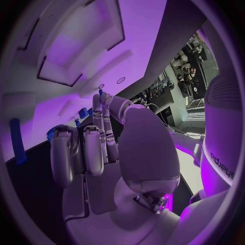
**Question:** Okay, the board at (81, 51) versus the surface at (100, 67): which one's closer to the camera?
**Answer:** That would be the board at (81, 51).

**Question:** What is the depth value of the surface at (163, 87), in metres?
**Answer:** I'd say 1.291 metres.

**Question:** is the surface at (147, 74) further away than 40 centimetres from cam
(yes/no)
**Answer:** No

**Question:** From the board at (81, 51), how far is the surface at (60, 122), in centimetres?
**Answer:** Straight line: 18.9 centimetres.

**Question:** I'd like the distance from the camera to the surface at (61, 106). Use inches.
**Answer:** It's 4.0 inches away.

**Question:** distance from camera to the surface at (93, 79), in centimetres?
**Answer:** Somewhere near 9.9 centimetres.

